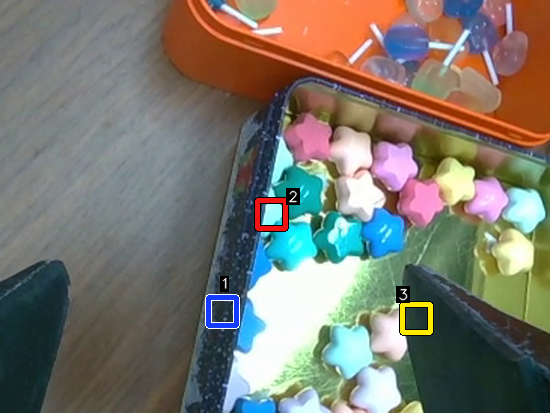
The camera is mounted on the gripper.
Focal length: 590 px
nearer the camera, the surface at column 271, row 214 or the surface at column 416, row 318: surface at column 416, row 318
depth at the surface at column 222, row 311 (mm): 226
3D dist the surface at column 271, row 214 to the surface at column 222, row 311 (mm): 52
